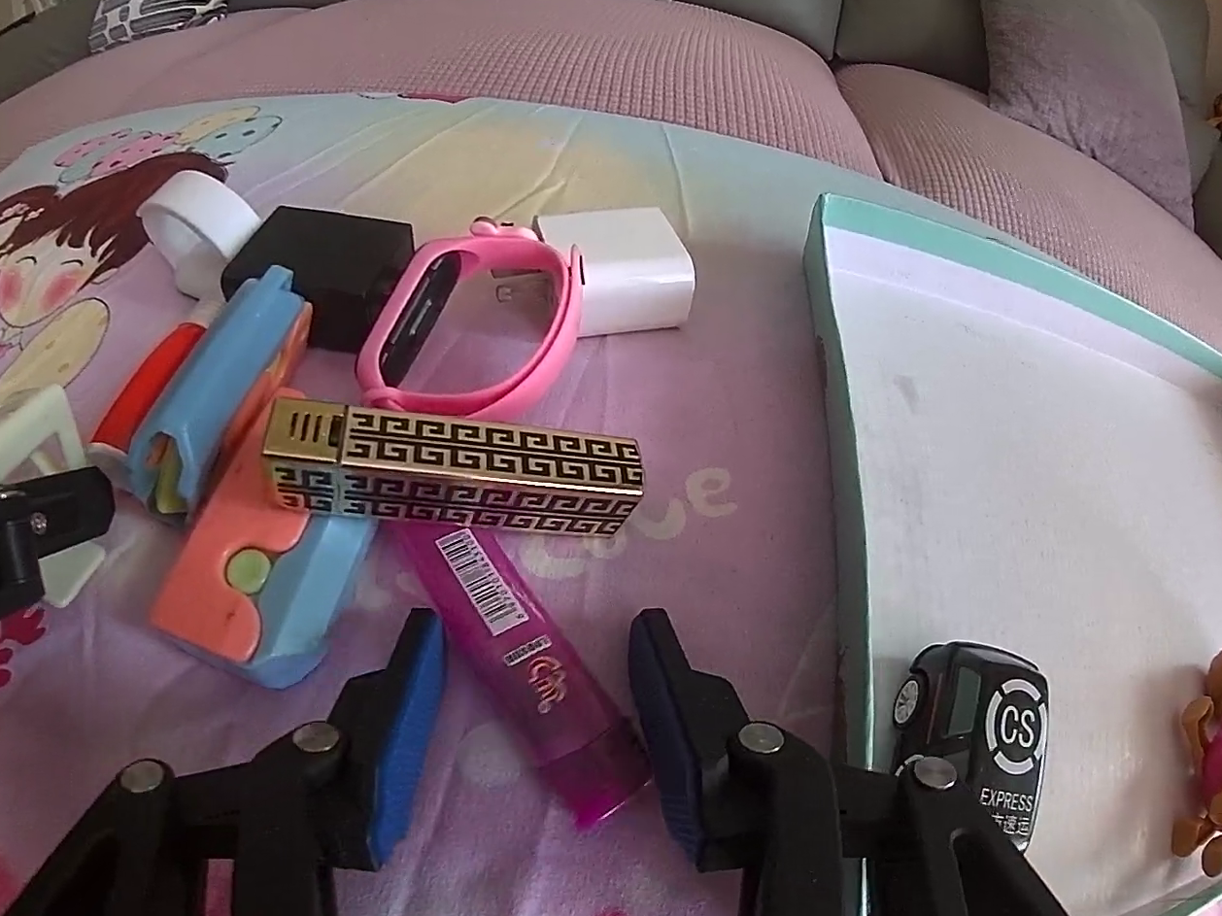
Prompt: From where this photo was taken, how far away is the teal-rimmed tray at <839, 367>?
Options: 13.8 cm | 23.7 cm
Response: 13.8 cm

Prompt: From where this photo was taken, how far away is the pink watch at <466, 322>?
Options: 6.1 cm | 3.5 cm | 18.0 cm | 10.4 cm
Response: 18.0 cm

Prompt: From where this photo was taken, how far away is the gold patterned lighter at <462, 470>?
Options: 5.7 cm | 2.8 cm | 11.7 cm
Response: 11.7 cm

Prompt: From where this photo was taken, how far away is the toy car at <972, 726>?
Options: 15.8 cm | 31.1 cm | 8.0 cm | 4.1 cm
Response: 8.0 cm

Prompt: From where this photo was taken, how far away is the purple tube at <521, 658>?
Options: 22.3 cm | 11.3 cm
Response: 11.3 cm

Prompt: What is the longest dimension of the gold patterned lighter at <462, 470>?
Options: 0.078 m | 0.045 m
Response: 0.078 m

